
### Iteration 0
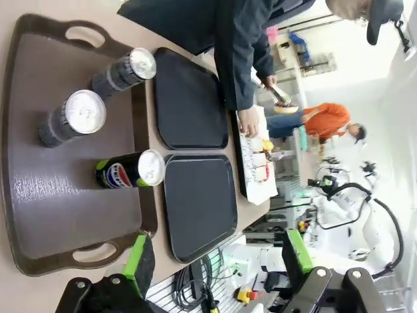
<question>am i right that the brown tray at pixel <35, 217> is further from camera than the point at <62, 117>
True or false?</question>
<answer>True.</answer>
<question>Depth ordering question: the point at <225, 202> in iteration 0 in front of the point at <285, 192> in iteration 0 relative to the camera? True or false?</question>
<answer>True.</answer>

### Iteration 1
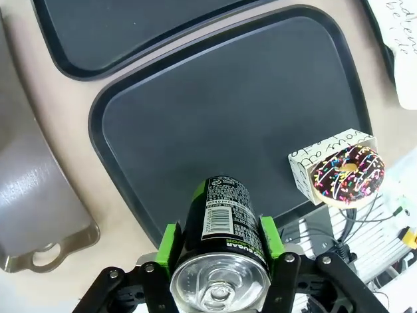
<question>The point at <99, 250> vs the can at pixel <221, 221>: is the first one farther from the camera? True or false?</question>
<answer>True.</answer>
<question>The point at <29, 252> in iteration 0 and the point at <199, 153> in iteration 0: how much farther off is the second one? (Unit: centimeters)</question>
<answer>41.2</answer>

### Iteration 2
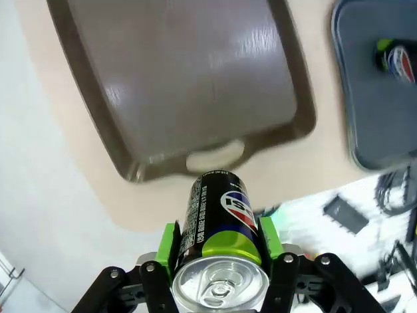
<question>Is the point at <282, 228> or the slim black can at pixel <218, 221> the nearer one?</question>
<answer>slim black can at pixel <218, 221></answer>
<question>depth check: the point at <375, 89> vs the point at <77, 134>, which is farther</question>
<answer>point at <77, 134></answer>
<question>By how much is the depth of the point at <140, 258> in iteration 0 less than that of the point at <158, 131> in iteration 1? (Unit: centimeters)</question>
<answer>17.5</answer>
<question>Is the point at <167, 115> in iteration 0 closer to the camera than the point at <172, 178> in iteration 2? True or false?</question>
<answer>False.</answer>
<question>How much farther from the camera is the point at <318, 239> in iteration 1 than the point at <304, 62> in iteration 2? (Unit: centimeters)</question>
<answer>27.0</answer>
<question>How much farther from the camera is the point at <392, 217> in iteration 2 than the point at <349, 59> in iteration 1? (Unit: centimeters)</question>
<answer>28.1</answer>
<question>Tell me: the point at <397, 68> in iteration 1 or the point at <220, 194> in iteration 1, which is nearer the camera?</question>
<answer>point at <220, 194> in iteration 1</answer>
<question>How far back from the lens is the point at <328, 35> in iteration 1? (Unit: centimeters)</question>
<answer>26.1</answer>
